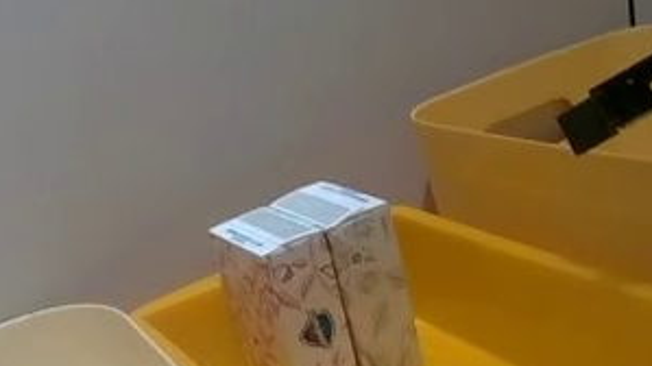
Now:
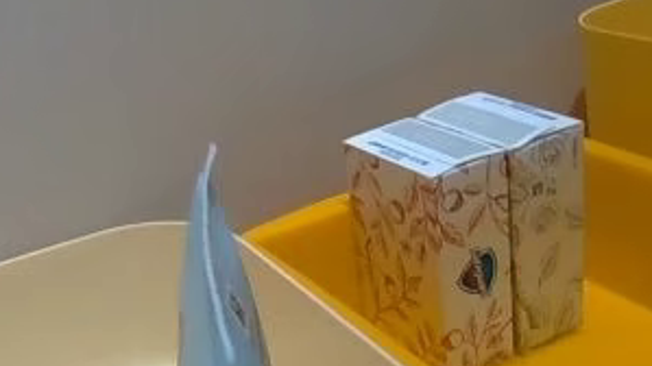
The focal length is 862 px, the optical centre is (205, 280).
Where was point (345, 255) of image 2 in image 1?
[225, 322]
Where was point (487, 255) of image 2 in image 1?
[323, 315]
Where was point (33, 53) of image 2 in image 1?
out of view
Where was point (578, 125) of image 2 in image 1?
[385, 205]
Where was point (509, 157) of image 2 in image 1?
[327, 235]
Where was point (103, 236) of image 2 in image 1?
[22, 321]
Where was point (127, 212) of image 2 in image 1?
[42, 300]
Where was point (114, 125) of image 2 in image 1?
[24, 231]
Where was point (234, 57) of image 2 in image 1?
[119, 169]
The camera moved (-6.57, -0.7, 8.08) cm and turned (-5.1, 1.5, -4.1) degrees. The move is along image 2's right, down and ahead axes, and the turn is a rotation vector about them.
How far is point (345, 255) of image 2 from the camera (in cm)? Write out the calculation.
In image 1: (225, 322)
Lens distortion: small
Corrected for the turn = (225, 322) rotated by (5.1, -1.5, 4.1) degrees = (202, 246)
Parallax in x = 202 − 345 = -143 px
Pixels from centre = 202 − 205 = -3 px
Depth = (focal length × move right − pixels from centre × move ahead) / parallax = (862 × (-6.57) − (-3) × 8.08) / (-143) = (-5663.34 − (-24.24)) / (-143) = -5639.1 / (-143) = 39.4 cm
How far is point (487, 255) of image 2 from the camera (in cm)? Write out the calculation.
In image 1: (323, 315)
Lens distortion: small
Corrected for the turn = (323, 315) rotated by (5.1, -1.5, 4.1) degrees = (300, 246)
Parallax in x = 300 − 487 = -187 px
Pixels from centre = 300 − 205 = 95 px
Depth = (focal length × move right − pixels from centre × move ahead) / parallax = (862 × (-6.57) − 95 × 8.08) / (-187) = (-5663.34 − 767.6) / (-187) = -6430.94 / (-187) = 34.4 cm
